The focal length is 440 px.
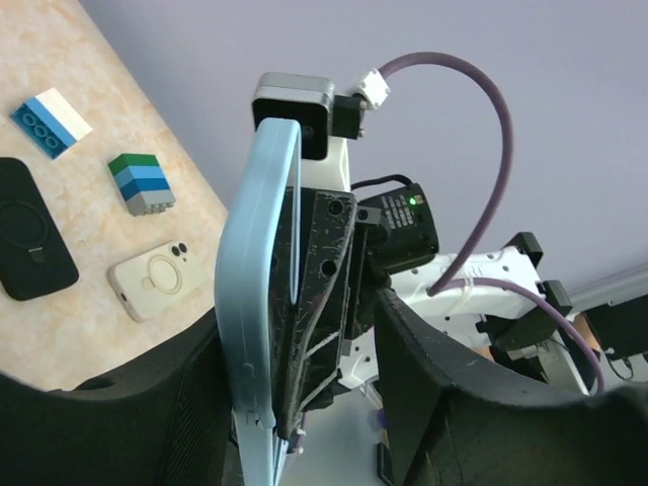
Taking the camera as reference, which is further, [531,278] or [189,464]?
[531,278]

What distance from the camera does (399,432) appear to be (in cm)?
10.5

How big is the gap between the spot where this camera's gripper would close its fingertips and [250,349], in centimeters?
5.0

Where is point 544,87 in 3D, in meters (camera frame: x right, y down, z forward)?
(0.343, -0.243, 0.689)

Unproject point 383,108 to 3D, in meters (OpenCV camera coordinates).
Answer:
(0.099, -0.227, 0.743)

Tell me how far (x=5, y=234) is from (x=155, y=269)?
0.600ft

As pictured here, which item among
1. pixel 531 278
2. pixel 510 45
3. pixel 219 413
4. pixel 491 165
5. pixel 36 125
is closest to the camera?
pixel 219 413

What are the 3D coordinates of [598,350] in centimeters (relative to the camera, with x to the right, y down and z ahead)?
(57.3, 22.5, 92.4)

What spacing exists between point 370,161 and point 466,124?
17.1 centimetres

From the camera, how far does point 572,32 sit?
2.135ft

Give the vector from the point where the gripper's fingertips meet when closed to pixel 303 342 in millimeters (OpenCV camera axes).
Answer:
(-5, 26, 48)

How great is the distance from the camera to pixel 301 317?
0.201m

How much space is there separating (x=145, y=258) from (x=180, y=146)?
27.8 centimetres

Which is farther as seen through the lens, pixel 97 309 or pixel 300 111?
pixel 97 309

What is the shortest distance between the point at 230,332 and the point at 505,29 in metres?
0.724

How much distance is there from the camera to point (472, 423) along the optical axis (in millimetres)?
61

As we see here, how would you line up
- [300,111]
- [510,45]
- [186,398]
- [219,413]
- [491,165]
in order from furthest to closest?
[491,165]
[510,45]
[300,111]
[219,413]
[186,398]

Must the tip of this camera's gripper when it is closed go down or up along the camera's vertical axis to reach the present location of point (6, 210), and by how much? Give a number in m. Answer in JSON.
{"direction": "up", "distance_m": 0.052}

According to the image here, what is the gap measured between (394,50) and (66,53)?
1.611ft

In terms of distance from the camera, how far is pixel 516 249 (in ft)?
1.542

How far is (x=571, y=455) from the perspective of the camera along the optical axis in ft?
0.146

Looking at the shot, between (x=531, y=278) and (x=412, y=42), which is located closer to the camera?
(x=531, y=278)

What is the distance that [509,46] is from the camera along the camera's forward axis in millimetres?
672

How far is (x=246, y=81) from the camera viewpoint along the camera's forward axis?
76.1cm

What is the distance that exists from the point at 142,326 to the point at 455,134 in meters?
0.569

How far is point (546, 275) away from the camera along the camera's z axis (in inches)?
32.49

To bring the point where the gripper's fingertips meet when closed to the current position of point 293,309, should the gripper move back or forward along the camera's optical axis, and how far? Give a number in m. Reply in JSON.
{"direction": "forward", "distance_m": 0.052}
